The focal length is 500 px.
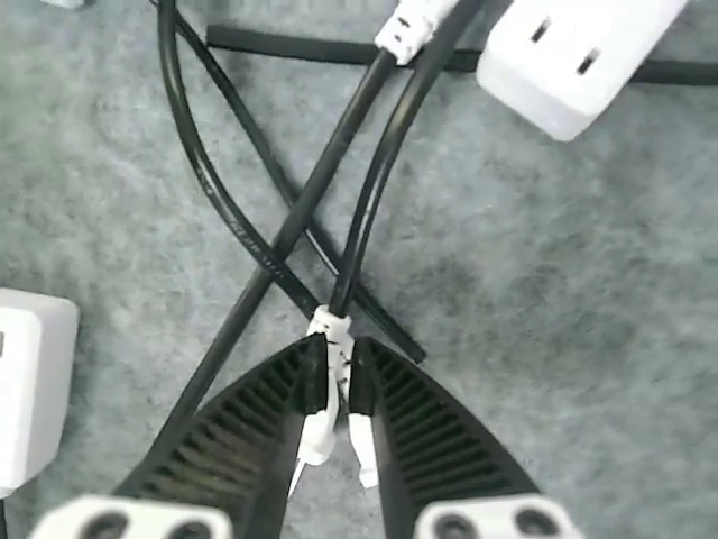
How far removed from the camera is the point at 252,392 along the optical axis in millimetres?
103

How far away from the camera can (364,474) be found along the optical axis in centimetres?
14.2

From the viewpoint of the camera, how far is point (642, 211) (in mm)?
134

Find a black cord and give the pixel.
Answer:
(370,191)

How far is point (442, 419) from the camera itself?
0.098 m

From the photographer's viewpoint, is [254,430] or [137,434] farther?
[137,434]

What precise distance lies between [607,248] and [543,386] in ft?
0.135

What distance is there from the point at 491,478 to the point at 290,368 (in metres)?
0.049

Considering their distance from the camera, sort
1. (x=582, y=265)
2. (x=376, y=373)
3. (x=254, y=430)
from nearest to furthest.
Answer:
(x=254, y=430)
(x=376, y=373)
(x=582, y=265)

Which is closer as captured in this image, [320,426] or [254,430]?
[254,430]

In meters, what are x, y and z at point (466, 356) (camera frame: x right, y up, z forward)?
(0.027, -0.024, 0.141)

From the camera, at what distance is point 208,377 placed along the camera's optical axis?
0.142 m

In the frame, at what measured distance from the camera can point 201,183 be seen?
0.123 metres

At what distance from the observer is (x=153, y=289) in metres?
0.143

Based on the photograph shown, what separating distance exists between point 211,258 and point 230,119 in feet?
0.126

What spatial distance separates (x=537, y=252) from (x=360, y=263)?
4.8cm

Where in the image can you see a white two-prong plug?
(328, 418)

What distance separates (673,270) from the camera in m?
0.135

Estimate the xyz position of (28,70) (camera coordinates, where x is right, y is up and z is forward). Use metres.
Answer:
(-0.094, 0.055, 0.138)
